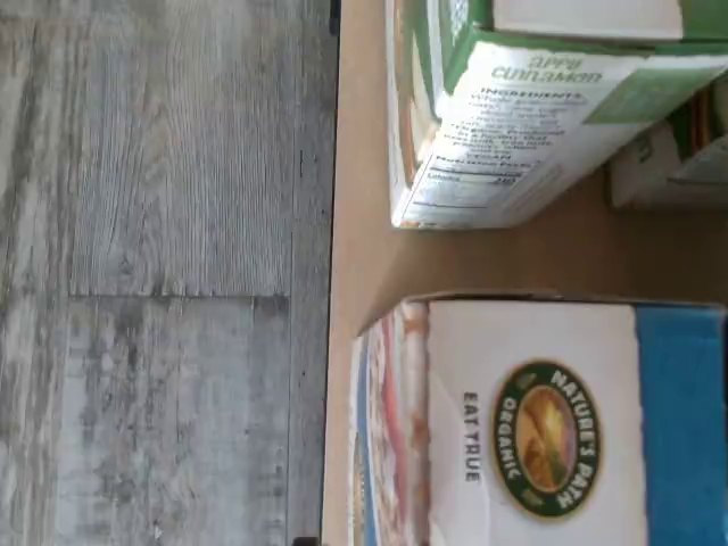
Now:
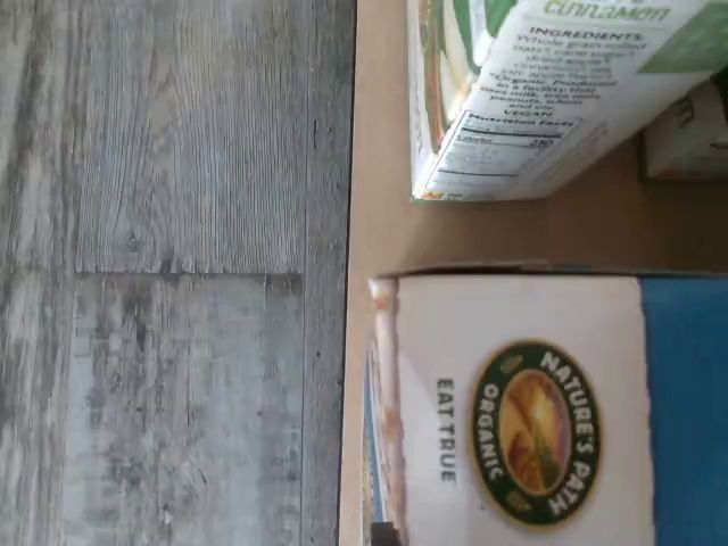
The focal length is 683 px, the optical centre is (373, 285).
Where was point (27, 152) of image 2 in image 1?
[24, 181]
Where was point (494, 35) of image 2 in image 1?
[450, 93]
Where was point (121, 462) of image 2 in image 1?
[112, 478]
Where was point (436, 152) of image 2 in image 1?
[409, 187]
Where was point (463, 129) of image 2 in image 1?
[432, 168]
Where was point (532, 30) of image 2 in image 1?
[483, 90]
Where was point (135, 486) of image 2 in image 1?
[126, 501]
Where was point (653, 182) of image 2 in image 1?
[618, 212]
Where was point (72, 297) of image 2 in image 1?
[66, 319]
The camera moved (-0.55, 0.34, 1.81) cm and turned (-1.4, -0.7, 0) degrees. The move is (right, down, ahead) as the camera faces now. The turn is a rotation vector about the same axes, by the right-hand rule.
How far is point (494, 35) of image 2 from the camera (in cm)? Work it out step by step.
Same point in image 1: (450, 93)
Lens distortion: small
With the camera's turn undone = (450, 93) rotated by (1.4, 0.7, 0) degrees = (459, 75)
Shift in y = 75 − 35 = 40 px
Pixels from centre = 75 − 285 = -210 px
Depth = (focal length × move down − pixels from centre × move ahead) / shift = (683 × 0.34 − (-210) × 1.81) / 40 = (232.22 − (-380.1)) / 40 = 612.32 / 40 = 15.3 cm
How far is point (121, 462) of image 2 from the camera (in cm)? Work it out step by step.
Same point in image 1: (112, 478)
Lens distortion: small
With the camera's turn undone = (112, 478) rotated by (1.4, 0.7, 0) degrees = (123, 459)
Shift in y = 459 − 462 = -3 px, too small to triangulate
Depth ≈ 38.7 cm
